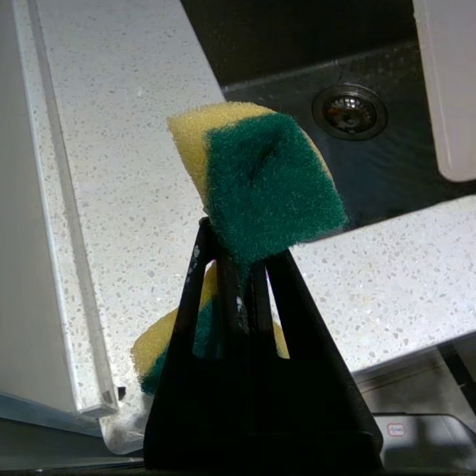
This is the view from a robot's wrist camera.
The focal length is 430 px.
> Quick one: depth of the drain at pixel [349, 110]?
about 69cm
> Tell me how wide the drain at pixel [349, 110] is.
about 12cm
